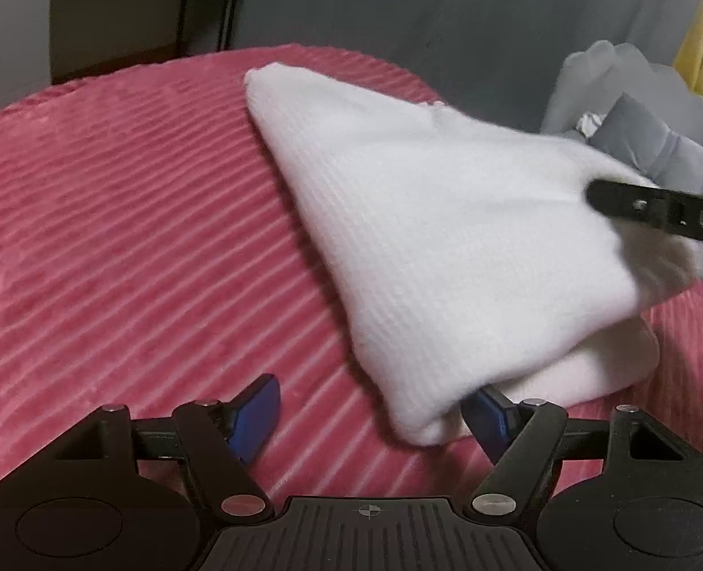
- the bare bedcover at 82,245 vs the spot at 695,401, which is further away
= spot at 695,401
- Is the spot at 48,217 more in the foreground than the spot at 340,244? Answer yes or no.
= No
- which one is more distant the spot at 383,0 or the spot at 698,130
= spot at 383,0
